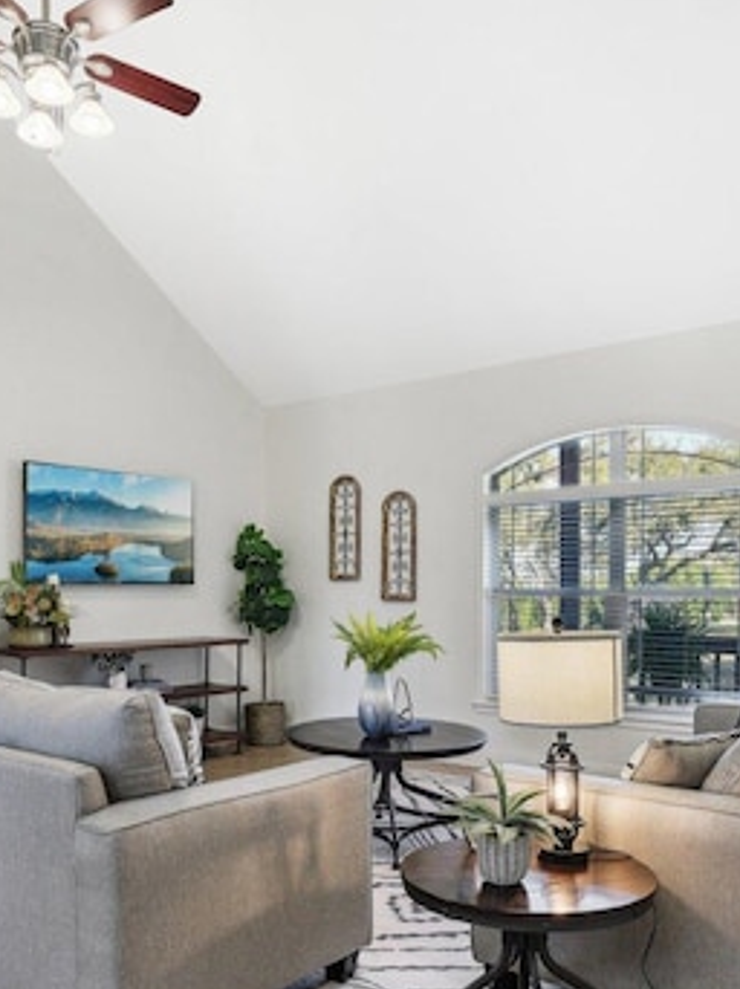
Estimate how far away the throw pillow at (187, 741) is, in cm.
245.6
